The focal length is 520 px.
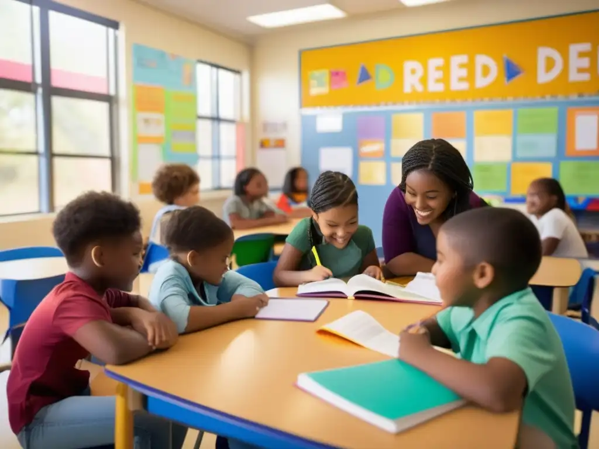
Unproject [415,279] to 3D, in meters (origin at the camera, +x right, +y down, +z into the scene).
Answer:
(0.42, 0.20, 1.90)

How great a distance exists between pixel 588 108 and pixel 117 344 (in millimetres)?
5086

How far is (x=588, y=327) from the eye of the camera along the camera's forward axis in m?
1.28

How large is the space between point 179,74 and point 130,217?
471 centimetres

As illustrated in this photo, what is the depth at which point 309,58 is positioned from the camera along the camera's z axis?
6.36 meters

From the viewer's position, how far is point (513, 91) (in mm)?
5191

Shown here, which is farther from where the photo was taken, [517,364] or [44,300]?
[44,300]

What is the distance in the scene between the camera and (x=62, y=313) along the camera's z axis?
1.18 meters

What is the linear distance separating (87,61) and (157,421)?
4.46 metres

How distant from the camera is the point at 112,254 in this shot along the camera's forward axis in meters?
1.29

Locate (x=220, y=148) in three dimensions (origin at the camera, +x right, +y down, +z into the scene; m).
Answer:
(-1.00, -0.96, 6.55)

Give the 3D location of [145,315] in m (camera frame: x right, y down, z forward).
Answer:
(-0.36, 0.22, 1.22)

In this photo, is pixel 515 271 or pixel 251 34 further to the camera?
pixel 251 34

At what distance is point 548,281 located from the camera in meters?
2.19

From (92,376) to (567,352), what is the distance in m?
1.30

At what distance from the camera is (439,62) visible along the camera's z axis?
216 inches

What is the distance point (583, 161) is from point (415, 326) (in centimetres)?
459

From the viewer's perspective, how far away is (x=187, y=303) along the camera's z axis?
52.8 inches

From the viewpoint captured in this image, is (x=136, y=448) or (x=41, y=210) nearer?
(x=136, y=448)

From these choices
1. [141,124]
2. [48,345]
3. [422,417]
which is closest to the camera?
[422,417]

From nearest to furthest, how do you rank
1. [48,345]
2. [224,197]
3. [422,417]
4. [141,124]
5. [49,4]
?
1. [422,417]
2. [48,345]
3. [49,4]
4. [141,124]
5. [224,197]

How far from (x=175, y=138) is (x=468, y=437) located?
208 inches

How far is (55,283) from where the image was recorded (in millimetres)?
2277
